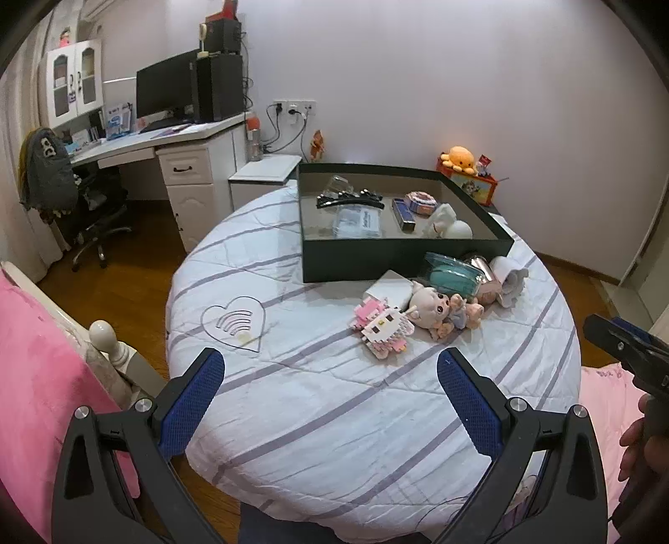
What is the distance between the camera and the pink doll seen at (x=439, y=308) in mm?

224 mm.

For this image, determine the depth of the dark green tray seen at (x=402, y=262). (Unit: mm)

269 mm.

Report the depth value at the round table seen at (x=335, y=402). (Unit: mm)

178 mm.

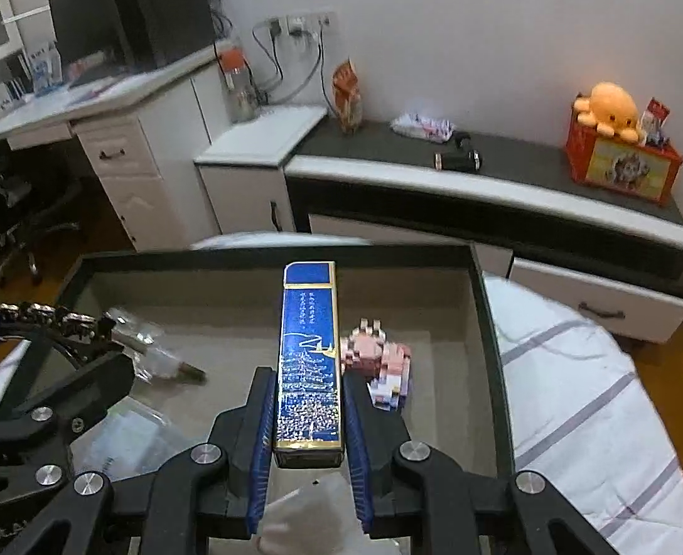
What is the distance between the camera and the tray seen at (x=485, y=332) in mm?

180 mm.

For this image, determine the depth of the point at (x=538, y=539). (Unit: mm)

51 mm.

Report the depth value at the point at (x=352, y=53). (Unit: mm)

1049 mm.

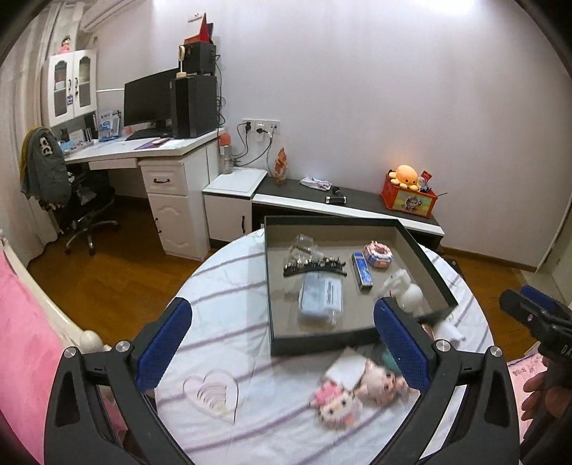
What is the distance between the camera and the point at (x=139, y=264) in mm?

1230 mm.

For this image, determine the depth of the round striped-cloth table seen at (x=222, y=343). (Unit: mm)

241 mm.

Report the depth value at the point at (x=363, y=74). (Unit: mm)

954 mm.

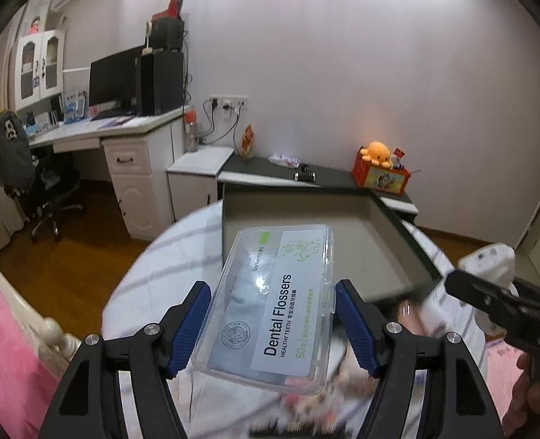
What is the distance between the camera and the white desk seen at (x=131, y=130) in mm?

806 mm.

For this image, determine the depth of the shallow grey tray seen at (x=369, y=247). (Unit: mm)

335 mm.

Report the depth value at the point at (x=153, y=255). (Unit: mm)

275 mm.

